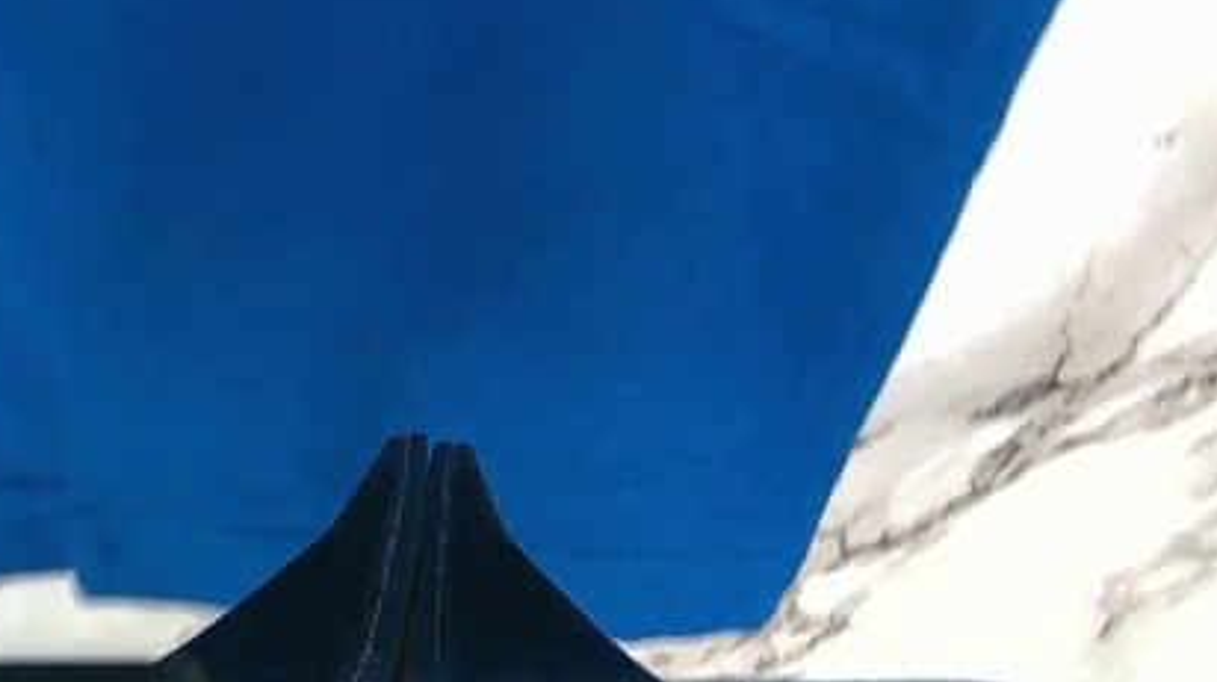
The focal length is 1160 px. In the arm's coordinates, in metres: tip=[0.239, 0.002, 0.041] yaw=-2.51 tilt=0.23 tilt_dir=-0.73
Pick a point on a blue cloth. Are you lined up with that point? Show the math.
Blue cloth: at (143, 54)
Going straight down, the gripper lands at: (448, 347)
Offset right in the picture ≈ -0.036 m
Offset up in the picture ≈ 0.045 m
Picture right, in the arm's axes = (cos(yaw), sin(yaw)) = (cos(-2.51), sin(-2.51)) = (-0.807, -0.590)
Picture up, in the arm's axes = (-sin(yaw), cos(yaw)) = (0.590, -0.807)
Move = offset right * picture right + offset up * picture up = -0.036 * (-0.807, -0.590) + 0.045 * (0.590, -0.807) = (0.056, -0.015) m
Target = tip + move = (0.239, 0.002) + (0.056, -0.015) = (0.295, -0.013) m
Length of the move = sqrt(0.056^2 + (-0.015)^2) = 0.058 m
Lined up (within 0.02 m)? 0.058 >= 0.02, so no
